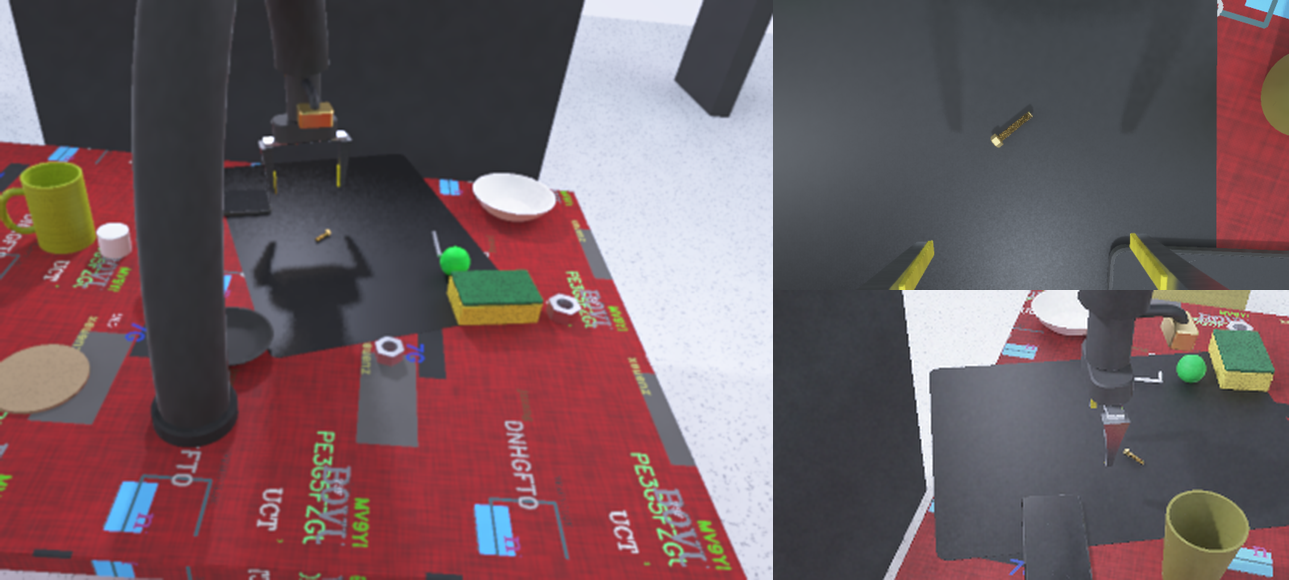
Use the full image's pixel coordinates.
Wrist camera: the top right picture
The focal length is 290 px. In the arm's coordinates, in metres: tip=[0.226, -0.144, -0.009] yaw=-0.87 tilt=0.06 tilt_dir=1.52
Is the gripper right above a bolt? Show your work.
Bolt: at (1009, 131)
Going straight down, the gripper lands at: (1034, 204)
Error right in the image ~ -0.015 m
Error up in the image ~ 0.052 m
Image right, in the arm's axes = (cos(yaw), sin(yaw)) = (cos(-0.87), sin(-0.87)) = (0.645, -0.764)
Image up, in the arm's axes = (-sin(yaw), cos(yaw)) = (0.764, 0.645)
Move = error right * image right + error up * image up = -0.015 * (0.645, -0.764) + 0.052 * (0.764, 0.645) = (0.030, 0.045) m
Goal = tip + move = (0.226, -0.144) + (0.030, 0.045) = (0.256, -0.099) m
Length of the move = sqrt(0.030**2 + 0.045**2) = 0.054 m
Lined up (within 0.02 m)? 0.054 >= 0.02, so no
